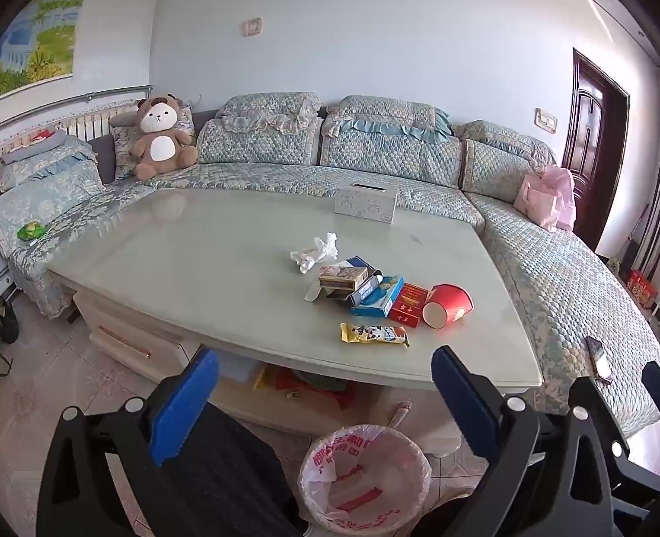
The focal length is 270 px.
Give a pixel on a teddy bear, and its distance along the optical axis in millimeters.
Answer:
(161,133), 1454 millimeters

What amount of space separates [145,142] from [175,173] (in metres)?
0.375

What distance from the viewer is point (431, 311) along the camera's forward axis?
17.21 inches

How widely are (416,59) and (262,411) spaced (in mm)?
2259

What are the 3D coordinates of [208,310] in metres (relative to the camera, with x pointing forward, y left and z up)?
(0.445, 0.222, -0.076)

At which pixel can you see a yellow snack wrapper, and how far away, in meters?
(374, 334), 0.394 meters

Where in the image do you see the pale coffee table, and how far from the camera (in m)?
[198, 250], 0.610 m

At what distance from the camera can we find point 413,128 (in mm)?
1508

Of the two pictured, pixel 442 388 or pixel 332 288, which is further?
pixel 332 288

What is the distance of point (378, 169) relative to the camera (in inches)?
62.37

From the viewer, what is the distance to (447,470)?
570 mm

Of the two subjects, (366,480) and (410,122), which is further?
(410,122)

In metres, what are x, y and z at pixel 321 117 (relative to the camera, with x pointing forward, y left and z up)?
(1.683, 0.053, 1.080)

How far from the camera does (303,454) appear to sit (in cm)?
62.6

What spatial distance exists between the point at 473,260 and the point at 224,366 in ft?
2.383

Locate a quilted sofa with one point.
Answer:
[565, 276]

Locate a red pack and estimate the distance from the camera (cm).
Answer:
[409,304], 46.1 cm

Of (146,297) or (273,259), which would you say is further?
(273,259)

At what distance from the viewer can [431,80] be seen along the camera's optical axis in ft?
4.926

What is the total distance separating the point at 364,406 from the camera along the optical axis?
665 millimetres

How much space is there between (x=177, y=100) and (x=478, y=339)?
2.413 metres

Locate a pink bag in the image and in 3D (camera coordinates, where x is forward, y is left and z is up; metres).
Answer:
[538,203], at (1.162, -1.221, 0.386)

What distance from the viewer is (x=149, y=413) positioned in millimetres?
61
